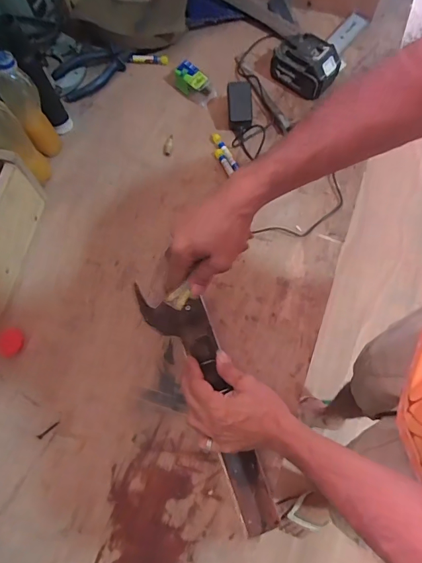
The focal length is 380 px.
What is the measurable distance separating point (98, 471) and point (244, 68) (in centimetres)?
75.0

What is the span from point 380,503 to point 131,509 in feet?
1.062

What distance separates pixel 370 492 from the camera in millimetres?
342

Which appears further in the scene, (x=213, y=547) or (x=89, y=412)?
(x=89, y=412)

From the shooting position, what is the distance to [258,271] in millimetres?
617

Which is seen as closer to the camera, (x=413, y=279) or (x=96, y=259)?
(x=96, y=259)

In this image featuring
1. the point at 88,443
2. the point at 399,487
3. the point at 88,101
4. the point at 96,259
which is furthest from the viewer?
the point at 88,101

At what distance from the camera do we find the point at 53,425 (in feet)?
1.761

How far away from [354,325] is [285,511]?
25.33 inches

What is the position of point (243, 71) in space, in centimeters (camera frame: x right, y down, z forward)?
(6.3, -40.5, 74.9)

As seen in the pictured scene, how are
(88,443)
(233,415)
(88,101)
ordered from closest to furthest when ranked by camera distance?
(233,415) → (88,443) → (88,101)

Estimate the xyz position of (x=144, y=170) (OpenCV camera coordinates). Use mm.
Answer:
(-119, -198, 688)

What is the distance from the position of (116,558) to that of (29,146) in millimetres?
615

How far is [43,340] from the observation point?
57.7 cm

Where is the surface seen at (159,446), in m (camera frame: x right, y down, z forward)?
(-0.072, 0.231, 0.524)

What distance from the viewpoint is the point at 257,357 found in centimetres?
57.1

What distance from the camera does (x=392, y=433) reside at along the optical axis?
1.686 ft

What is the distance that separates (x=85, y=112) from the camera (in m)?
0.724

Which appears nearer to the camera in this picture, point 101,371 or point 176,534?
point 176,534

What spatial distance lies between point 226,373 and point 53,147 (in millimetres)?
505

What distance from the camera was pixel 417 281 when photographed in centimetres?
134.1

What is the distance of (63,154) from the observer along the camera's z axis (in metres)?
0.706

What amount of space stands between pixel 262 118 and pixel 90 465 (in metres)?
0.652
